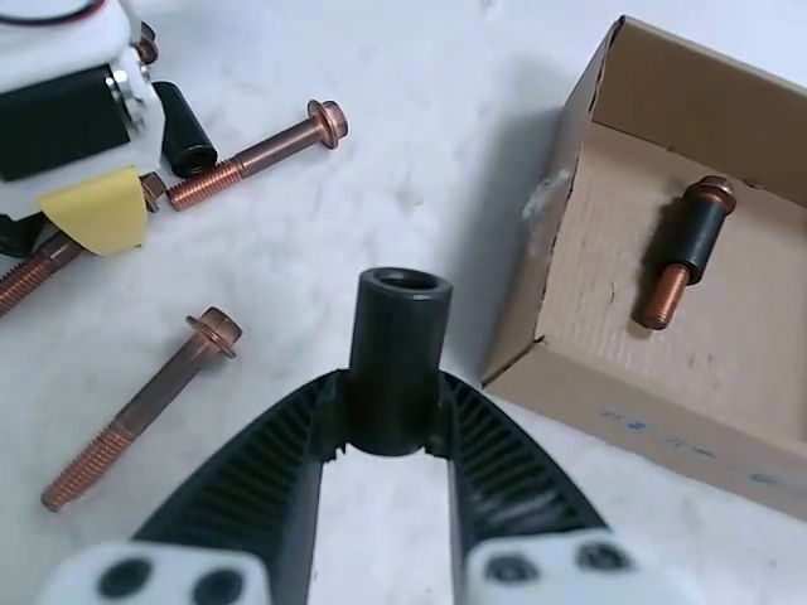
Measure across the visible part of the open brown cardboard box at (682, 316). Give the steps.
Actual size: about 15.4 cm
Opposite edges: (631, 450), (776, 77)
Size in pixels = sqrt((776 - 631)^2 + (450 - 77)^2) = 400 px
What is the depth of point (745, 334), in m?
0.230
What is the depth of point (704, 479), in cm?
20.1
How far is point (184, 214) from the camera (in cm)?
21.2
